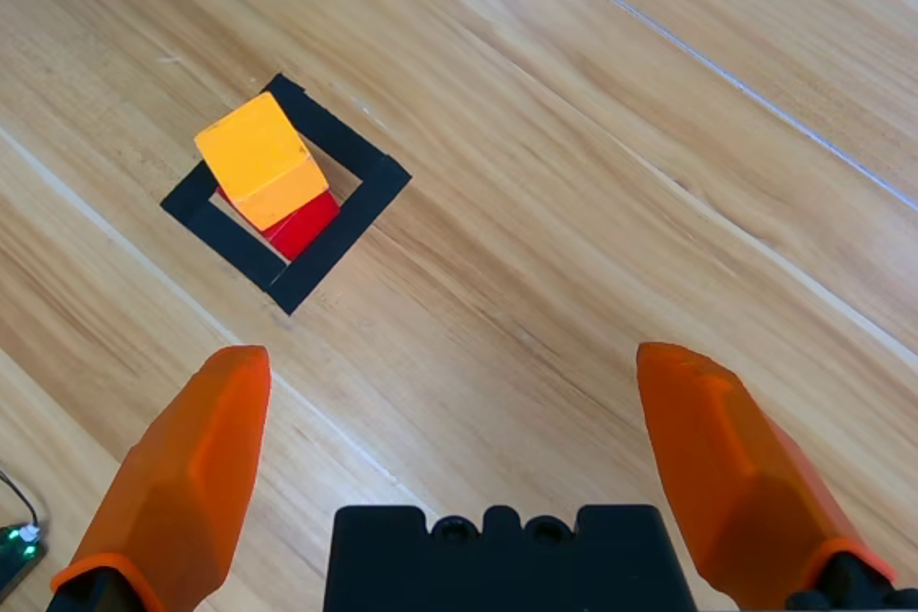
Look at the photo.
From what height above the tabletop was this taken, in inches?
13.2
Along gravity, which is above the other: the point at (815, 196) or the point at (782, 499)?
point at (782, 499)
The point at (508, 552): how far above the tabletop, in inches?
10.1
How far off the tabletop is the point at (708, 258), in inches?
0.0
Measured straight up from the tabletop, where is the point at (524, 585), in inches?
10.2
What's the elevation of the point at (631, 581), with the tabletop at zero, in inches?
10.2
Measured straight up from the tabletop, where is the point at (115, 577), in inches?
10.0
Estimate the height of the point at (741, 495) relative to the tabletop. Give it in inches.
8.9
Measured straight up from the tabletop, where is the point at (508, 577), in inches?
10.2
